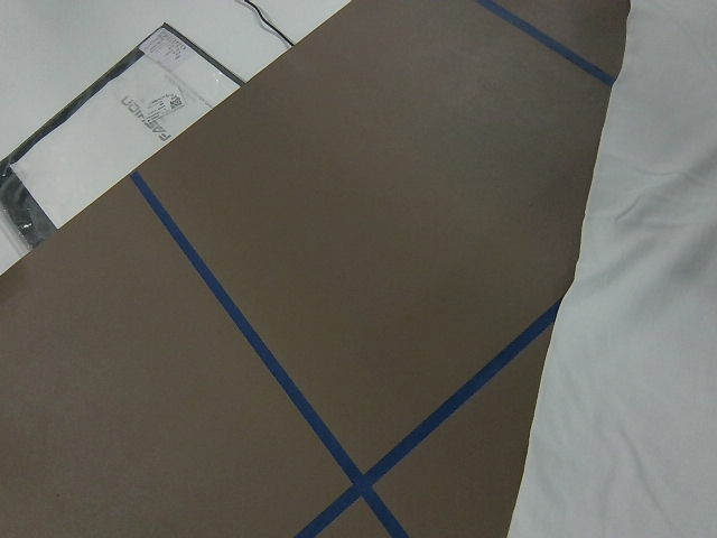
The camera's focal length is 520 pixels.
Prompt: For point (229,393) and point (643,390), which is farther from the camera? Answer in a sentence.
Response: Point (229,393) is further.

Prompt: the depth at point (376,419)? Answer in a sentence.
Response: The camera is 16.2 in from point (376,419).

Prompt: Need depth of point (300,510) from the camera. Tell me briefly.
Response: Looks like 15.6 in.

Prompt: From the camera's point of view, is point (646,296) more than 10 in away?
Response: Yes.

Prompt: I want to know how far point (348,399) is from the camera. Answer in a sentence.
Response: Its depth is about 16.6 in.

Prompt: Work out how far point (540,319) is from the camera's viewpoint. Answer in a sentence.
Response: I'd say 16.3 in.

